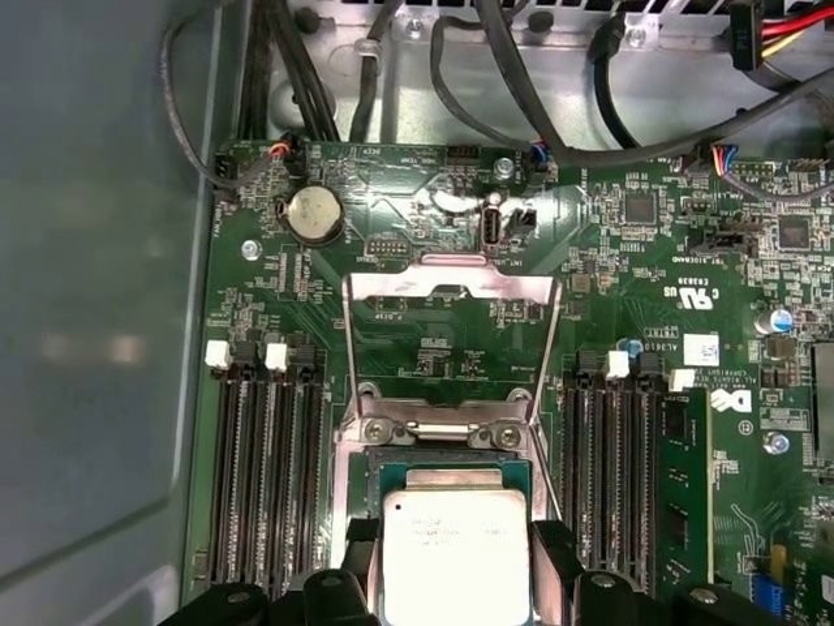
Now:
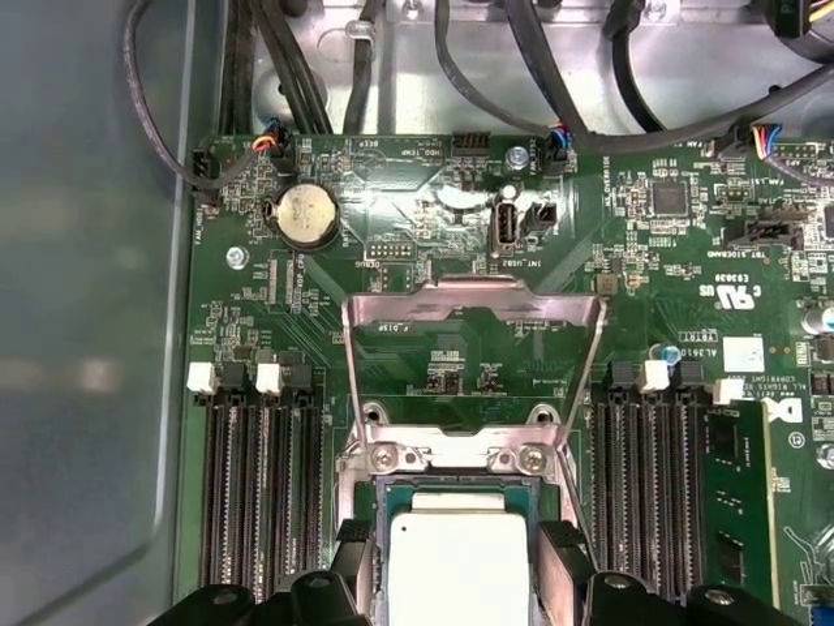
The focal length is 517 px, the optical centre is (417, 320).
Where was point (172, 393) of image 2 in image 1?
[190, 368]
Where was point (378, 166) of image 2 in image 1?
[379, 171]
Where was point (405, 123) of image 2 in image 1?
[406, 133]
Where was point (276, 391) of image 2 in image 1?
[283, 368]
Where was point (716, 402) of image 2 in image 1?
[670, 389]
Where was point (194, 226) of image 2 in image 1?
[214, 220]
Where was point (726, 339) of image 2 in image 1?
[686, 336]
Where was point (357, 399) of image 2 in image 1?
[354, 377]
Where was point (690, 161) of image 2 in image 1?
[659, 175]
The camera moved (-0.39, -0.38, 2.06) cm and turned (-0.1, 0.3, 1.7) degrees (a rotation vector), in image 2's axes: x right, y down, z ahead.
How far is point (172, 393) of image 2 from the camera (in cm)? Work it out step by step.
Same point in image 1: (190, 368)
Lens distortion: small
Corrected for the turn = (190, 368) rotated by (0.1, -0.3, -1.7) degrees = (188, 374)
Parallax in y = 374 - 393 = -19 px
Pixels from centre = 374 - 320 = 54 px
Depth = (focal length × move down - pixels from centre × move ahead) / parallax = (517 × (-0.38) - 54 × 2.06) / (-19) = (-196.46 - 111.24) / (-19) = -307.7 / (-19) = 16.2 cm
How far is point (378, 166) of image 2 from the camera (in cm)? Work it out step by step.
Same point in image 1: (379, 171)
Lens distortion: small
Corrected for the turn = (379, 171) rotated by (0.1, -0.3, -1.7) degrees = (372, 171)
Parallax in x = 372 - 378 = -6 px, too small to triangulate
Depth ≈ 17.7 cm
